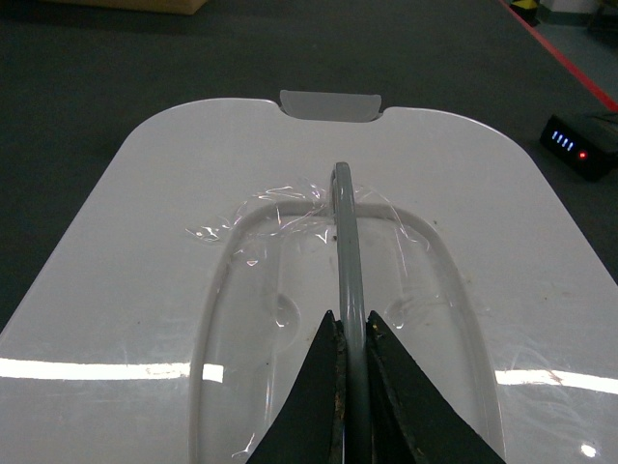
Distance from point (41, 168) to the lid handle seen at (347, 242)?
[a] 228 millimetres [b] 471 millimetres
[b] 471 millimetres
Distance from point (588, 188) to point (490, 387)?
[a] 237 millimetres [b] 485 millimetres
[b] 485 millimetres
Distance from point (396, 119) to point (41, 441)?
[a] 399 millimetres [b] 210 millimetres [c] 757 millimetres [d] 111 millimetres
[b] 210 millimetres
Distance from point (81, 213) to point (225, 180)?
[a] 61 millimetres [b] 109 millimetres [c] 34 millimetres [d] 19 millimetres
[a] 61 millimetres
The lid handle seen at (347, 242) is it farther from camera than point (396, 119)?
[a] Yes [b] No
[b] No
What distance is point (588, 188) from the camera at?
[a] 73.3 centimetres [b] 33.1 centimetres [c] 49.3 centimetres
[c] 49.3 centimetres
